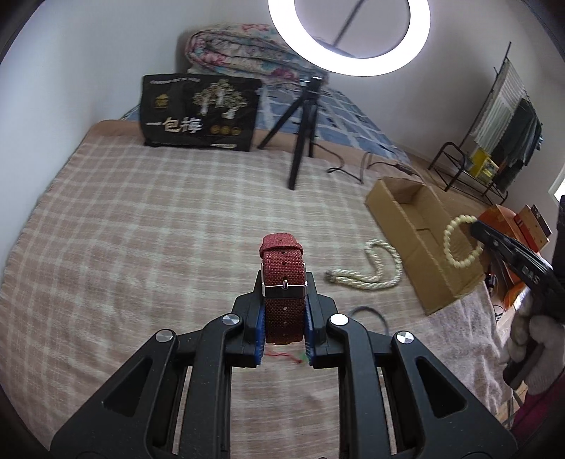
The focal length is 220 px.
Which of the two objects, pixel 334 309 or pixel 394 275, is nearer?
pixel 334 309

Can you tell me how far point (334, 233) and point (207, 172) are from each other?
23.2cm

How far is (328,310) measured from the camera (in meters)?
0.085

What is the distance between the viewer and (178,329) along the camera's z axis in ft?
0.596

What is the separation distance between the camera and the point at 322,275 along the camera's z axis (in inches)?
10.73

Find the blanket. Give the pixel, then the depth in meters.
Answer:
(141,219), 0.250 meters

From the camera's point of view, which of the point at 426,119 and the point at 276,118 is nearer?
the point at 276,118

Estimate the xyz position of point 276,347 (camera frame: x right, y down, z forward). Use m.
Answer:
(-0.007, 0.128, 0.198)

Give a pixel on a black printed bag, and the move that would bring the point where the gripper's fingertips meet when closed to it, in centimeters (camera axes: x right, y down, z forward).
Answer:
[200, 111], offset (-15.3, -23.9, 21.0)

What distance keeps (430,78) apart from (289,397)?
212.4cm

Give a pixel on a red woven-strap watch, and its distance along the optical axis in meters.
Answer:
[283,272], 0.093 meters

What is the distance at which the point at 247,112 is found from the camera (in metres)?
0.364

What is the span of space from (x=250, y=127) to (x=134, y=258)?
0.305 meters

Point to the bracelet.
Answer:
(459,244)

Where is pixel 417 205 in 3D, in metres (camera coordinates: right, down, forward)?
(0.312, -0.040, 0.436)

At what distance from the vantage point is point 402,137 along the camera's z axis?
1.683 metres

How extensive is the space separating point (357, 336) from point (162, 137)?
17.18 inches

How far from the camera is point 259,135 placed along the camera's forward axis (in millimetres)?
477

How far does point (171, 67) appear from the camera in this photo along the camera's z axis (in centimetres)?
70.9

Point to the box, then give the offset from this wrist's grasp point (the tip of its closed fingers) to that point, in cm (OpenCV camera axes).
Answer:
(406, 226), offset (19.2, -2.9, 17.1)

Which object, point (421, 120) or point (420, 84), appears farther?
point (421, 120)

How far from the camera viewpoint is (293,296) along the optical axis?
0.293 feet

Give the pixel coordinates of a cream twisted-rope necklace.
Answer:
[398, 268]
